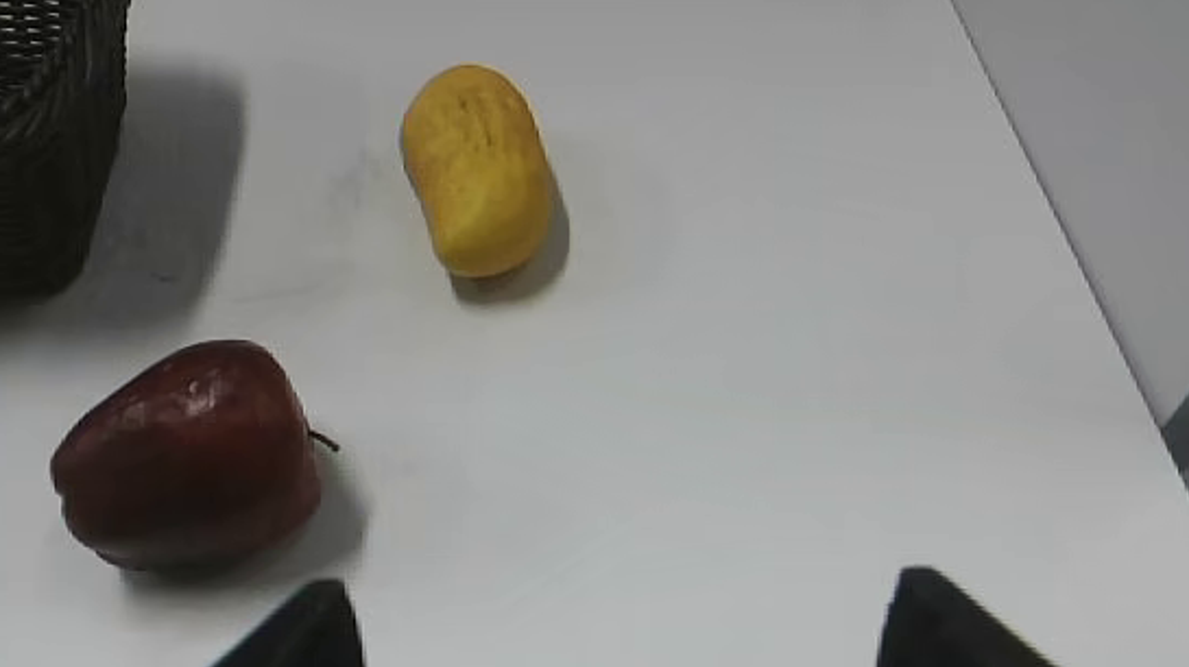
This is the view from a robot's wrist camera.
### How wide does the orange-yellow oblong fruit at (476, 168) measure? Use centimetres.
roughly 5.6 cm

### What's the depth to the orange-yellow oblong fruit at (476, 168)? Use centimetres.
roughly 44.3 cm

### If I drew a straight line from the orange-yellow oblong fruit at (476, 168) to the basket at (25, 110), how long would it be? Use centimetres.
roughly 16.1 cm

